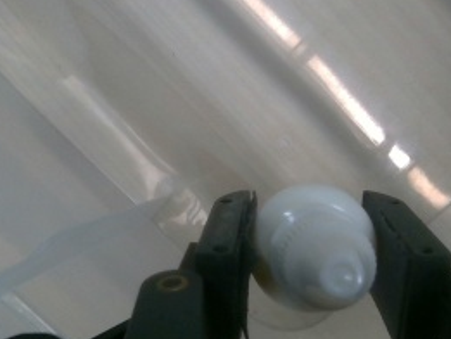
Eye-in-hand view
the round white plastic bulb at (315, 246), width
2.7 centimeters
